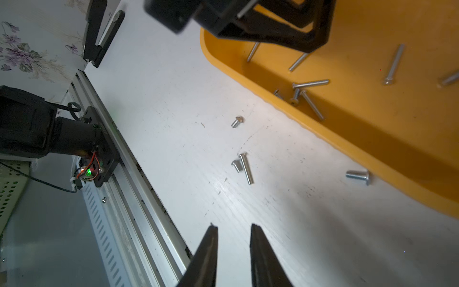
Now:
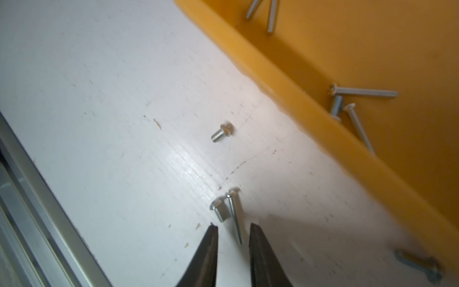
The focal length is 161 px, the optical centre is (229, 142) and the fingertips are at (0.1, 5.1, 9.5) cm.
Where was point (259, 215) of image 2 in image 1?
[260, 166]
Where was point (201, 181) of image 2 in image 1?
[227, 152]
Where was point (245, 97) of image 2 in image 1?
[249, 101]
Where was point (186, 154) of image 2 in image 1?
[218, 138]
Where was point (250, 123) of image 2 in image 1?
[253, 114]
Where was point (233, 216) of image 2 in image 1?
[245, 168]
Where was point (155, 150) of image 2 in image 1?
[201, 139]
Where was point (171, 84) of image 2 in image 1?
[209, 102]
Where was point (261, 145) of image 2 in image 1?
[259, 125]
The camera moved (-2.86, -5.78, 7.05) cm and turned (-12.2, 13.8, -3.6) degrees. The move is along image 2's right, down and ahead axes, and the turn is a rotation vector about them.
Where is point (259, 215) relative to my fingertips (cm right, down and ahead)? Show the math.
Same point in image 1: (260, 166)
Lens distortion: small
With the camera's turn undone = (260, 166) rotated by (12.2, -13.8, 3.6) degrees = (220, 132)
Shift in y = 132 - 215 = -83 px
Pixels from centre = 132 - 142 = -10 px
Depth = (focal length * move down - pixels from centre * move ahead) / shift = (161 * (-5.78) - (-10) * 7.05) / (-83) = (-930.58 - (-70.5)) / (-83) = -860.08 / (-83) = 10.4 cm
Right of the camera ≈ 1.9 cm
Down from the camera ≈ 4.4 cm
From the fingertips = (right, down, depth) - fingertips = (1.9, 4.4, 10.4) - (0.1, 5.1, 9.5) = (1.8, -0.7, 0.9) cm
Would closing now pinch that exact spot? maybe
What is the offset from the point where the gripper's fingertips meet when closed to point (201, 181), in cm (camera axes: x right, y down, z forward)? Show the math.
Same point in image 1: (227, 152)
Lens distortion: small
With the camera's turn undone = (227, 152) rotated by (12.2, -13.8, 3.6) degrees = (187, 116)
Shift in y = 116 - 181 = -65 px
Pixels from centre = 116 - 142 = -26 px
Depth = (focal length * move down - pixels from centre * move ahead) / shift = (161 * (-5.78) - (-26) * 7.05) / (-65) = (-930.58 - (-183.3)) / (-65) = -747.28 / (-65) = 11.5 cm
Right of the camera ≈ -2.0 cm
Down from the camera ≈ 2.6 cm
From the fingertips = (right, down, depth) - fingertips = (-2.0, 2.6, 11.5) - (0.1, 5.1, 9.5) = (-2.1, -2.5, 2.0) cm
Would closing now pinch that exact spot? no
